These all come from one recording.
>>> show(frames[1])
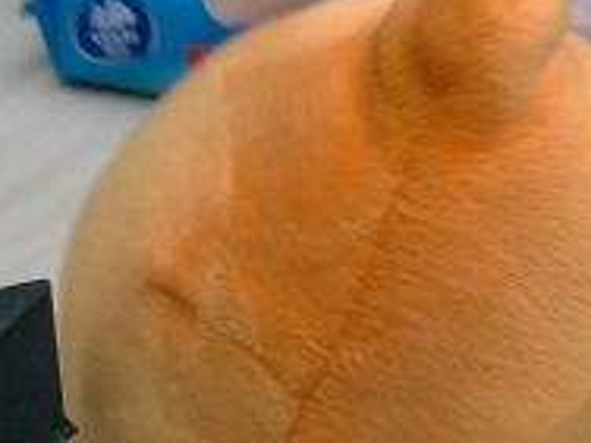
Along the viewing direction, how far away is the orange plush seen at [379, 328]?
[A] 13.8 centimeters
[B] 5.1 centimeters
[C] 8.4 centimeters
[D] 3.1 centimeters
C
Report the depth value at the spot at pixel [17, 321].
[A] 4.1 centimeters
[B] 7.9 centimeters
B
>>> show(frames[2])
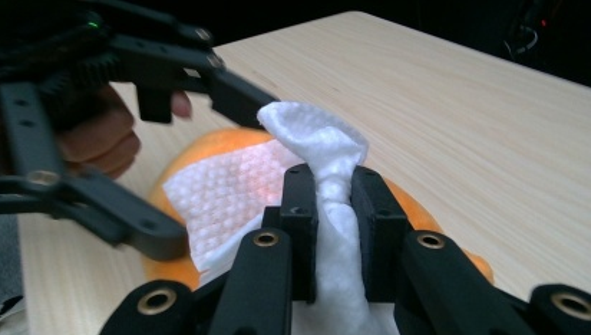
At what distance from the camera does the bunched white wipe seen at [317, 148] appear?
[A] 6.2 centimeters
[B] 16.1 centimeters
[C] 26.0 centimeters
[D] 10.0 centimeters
D
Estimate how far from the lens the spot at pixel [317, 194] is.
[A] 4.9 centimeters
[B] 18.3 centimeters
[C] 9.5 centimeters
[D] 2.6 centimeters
C
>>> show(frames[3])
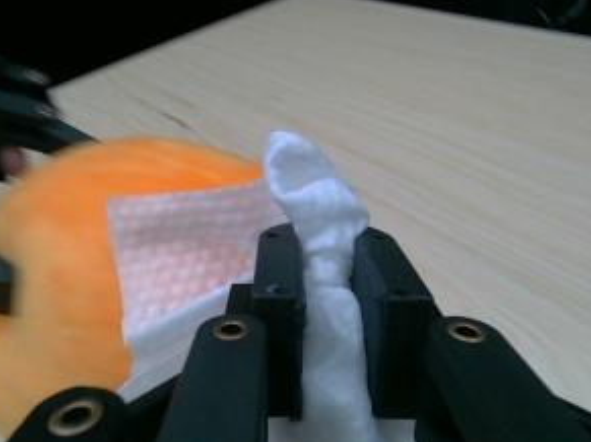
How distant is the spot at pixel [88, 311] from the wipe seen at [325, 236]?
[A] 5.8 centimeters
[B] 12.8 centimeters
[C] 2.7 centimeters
A
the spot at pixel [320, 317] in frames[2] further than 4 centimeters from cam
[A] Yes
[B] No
A
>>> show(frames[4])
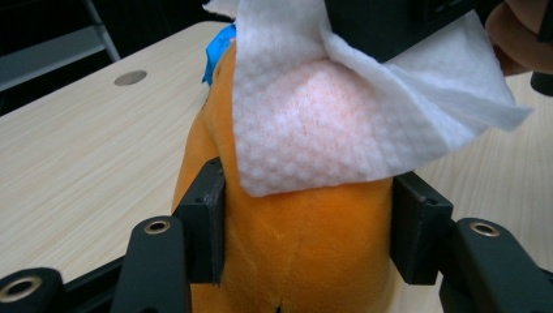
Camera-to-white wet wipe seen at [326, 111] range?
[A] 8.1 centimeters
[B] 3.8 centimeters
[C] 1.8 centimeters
A
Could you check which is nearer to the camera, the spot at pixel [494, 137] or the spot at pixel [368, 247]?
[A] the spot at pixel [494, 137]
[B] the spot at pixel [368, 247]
B
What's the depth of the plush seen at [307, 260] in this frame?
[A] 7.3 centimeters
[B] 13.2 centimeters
A
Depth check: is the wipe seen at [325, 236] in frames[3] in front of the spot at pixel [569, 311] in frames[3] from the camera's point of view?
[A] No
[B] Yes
B
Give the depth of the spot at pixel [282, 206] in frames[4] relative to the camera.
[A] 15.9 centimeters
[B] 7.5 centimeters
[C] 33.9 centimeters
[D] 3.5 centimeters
B
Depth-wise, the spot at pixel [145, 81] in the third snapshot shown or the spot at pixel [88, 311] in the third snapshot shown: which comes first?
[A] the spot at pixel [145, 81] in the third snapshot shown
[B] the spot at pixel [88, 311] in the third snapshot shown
B
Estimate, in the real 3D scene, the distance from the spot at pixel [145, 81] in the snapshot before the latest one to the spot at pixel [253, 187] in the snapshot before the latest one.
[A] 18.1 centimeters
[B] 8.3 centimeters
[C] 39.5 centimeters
C
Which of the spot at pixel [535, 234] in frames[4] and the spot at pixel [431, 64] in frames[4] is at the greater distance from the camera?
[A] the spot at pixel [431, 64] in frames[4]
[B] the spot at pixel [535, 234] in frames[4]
B
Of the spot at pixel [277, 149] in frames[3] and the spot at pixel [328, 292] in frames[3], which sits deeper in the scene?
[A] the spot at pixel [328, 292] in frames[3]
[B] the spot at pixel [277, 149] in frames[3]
B
